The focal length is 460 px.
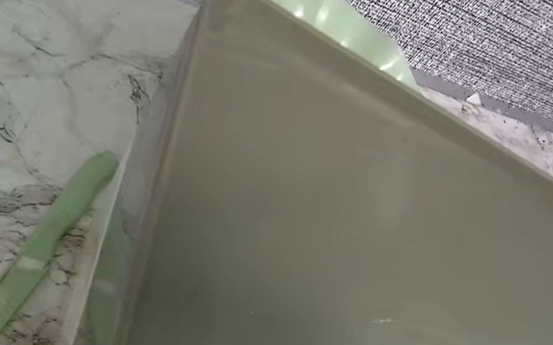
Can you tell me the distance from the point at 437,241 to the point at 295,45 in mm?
76

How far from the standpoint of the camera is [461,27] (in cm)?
55.1

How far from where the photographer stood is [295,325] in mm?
123

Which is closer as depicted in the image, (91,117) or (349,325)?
(349,325)

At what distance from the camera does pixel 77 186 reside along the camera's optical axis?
299 millimetres

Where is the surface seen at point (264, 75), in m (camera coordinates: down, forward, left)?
(-0.027, 0.146, 0.004)

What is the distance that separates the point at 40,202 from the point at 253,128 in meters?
0.207

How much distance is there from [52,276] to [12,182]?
0.201 ft

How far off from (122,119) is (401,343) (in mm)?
262

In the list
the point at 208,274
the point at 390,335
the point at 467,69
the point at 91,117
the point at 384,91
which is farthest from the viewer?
the point at 467,69

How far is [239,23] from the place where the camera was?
14.7 cm

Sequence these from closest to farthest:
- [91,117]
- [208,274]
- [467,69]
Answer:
[208,274], [91,117], [467,69]

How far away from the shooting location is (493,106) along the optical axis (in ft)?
2.100

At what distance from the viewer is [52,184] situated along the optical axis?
0.291 metres

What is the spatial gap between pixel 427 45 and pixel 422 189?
441mm

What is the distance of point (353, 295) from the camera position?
13.5 centimetres

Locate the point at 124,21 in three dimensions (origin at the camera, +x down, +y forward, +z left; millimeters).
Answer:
(-108, 369, 119)

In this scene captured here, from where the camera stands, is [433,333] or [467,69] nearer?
[433,333]

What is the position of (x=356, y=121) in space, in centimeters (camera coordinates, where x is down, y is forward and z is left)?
(-1.5, 15.9, -2.6)

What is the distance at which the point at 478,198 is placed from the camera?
17.6cm

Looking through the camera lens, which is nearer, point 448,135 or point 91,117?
point 448,135

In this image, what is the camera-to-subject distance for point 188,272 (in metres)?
0.112

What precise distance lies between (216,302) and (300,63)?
7.9 centimetres
